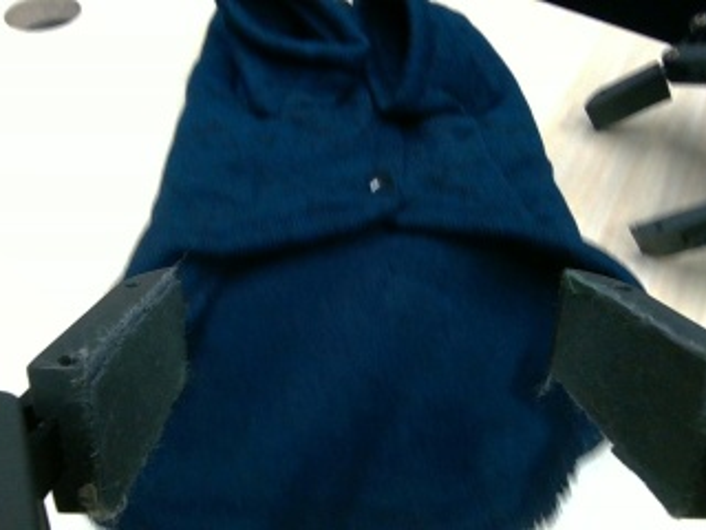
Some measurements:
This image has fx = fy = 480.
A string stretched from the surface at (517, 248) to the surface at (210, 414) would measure 14.5 centimetres.
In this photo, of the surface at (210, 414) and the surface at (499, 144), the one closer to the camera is the surface at (210, 414).
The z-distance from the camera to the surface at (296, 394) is 17.5 centimetres.
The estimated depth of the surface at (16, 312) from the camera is 19.1 centimetres.
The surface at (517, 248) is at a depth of 21.5 centimetres.
